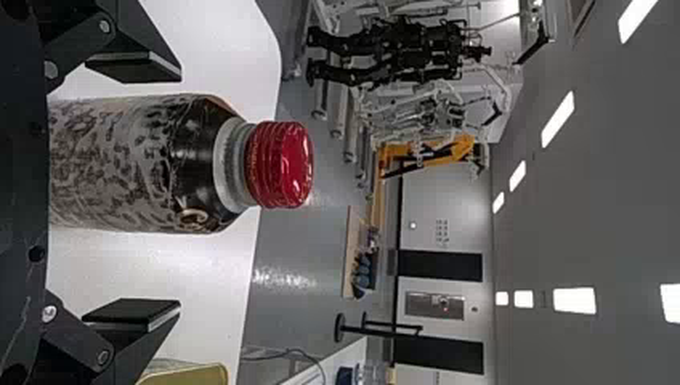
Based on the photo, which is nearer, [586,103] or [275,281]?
[275,281]

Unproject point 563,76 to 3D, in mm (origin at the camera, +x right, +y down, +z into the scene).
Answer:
(3196, -1650, 4924)

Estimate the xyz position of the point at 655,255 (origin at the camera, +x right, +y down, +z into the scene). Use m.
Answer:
(2.536, 0.522, 2.771)

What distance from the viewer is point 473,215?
22.717 feet

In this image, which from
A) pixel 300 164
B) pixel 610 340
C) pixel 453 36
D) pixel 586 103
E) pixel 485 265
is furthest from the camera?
pixel 485 265

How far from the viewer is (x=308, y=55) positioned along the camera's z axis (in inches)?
110.79

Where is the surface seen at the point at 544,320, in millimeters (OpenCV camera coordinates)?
(3179, 2010, 5363)

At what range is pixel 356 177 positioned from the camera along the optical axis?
15.694 feet

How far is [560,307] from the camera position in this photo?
4744mm

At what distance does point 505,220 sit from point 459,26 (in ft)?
16.67

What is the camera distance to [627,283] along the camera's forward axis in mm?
3142

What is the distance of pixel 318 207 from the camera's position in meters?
3.51

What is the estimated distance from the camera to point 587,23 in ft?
13.73

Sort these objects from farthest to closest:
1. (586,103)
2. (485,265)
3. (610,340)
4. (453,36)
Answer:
1. (485,265)
2. (586,103)
3. (610,340)
4. (453,36)

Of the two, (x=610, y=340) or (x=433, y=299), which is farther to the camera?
(x=433, y=299)

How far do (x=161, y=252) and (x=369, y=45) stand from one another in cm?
240.7

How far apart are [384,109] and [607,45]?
2.46m

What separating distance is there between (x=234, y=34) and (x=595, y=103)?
475.8 centimetres

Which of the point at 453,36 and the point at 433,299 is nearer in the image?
the point at 453,36

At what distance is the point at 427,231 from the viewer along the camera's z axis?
706.9 cm

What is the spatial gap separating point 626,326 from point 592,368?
96.5cm

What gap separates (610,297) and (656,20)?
8.427 ft

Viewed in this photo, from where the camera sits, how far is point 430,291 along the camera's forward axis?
7195 millimetres
